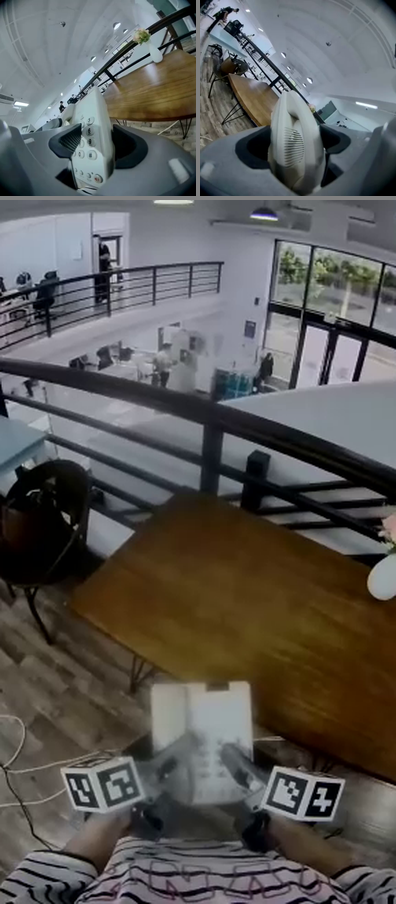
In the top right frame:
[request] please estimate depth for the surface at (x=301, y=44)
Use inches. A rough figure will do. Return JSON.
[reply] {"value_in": 150}
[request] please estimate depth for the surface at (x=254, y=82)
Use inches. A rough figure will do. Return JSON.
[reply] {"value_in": 25}
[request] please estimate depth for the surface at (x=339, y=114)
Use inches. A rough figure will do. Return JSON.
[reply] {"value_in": 177}
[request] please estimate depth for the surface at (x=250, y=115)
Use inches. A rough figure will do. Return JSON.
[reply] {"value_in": 13}
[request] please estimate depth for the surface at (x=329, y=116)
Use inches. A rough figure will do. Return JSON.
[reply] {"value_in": 175}
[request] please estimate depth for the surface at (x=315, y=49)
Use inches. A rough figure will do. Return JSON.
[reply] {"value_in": 134}
